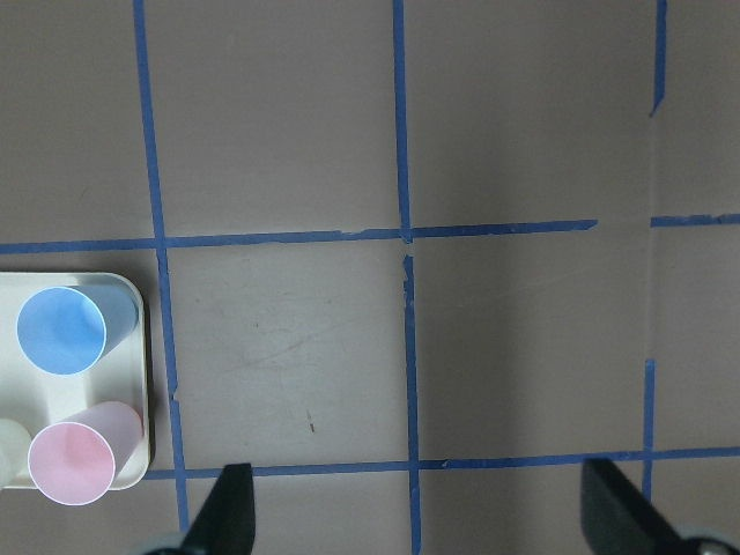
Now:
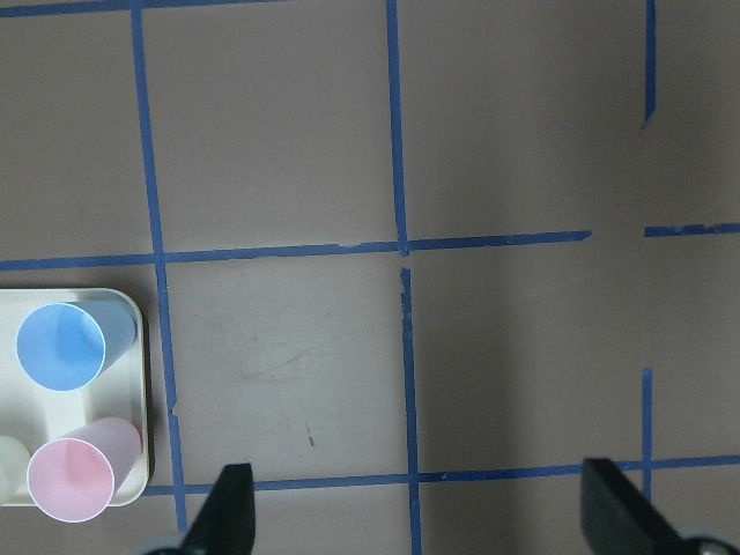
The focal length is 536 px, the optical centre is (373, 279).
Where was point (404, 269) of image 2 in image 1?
[406, 257]
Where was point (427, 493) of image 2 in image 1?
[427, 480]
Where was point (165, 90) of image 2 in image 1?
[167, 72]
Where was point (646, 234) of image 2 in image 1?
[653, 224]
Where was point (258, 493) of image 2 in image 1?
[258, 480]
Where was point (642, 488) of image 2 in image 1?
[642, 481]
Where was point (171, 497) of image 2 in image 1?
[172, 482]
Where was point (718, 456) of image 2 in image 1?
[719, 447]
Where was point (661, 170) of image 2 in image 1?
[669, 159]
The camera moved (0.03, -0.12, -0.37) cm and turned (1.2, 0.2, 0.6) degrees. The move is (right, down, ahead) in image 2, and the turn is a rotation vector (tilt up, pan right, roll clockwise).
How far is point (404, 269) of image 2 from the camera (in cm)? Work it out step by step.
In image 1: (406, 257)
Lens distortion: small
Corrected for the turn = (406, 257) rotated by (-1.2, -0.2, -0.6) degrees = (404, 268)
Disparity in y = 268 - 269 = -1 px, too small to triangulate
Depth by eye ≈ 53.0 cm
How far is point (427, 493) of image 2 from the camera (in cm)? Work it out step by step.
In image 1: (427, 480)
Lens distortion: small
Corrected for the turn = (427, 480) rotated by (-1.2, -0.2, -0.6) degrees = (428, 492)
Disparity in x = 428 - 427 = 1 px, too small to triangulate
Depth by eye ≈ 55.5 cm
